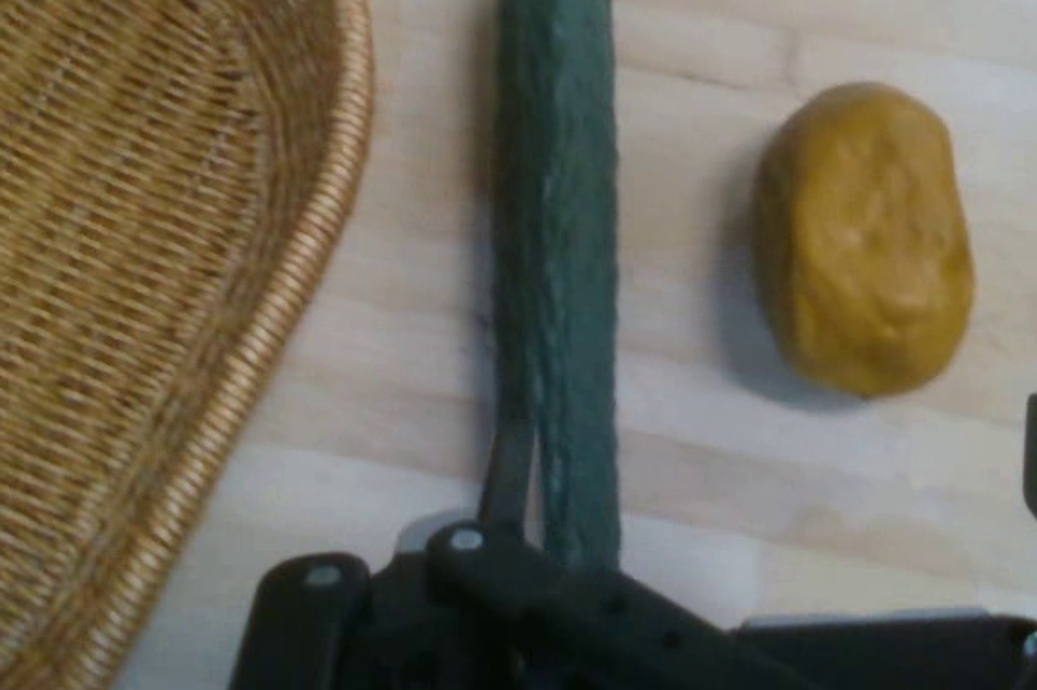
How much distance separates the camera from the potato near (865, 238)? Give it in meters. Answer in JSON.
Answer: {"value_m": 0.306}
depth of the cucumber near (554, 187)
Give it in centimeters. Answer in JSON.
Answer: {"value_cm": 32.2}
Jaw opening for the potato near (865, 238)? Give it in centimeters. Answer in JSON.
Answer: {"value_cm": 6.1}
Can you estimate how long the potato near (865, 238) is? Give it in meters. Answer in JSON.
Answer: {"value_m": 0.092}
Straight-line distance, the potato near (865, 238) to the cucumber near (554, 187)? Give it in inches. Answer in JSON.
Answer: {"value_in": 3.5}
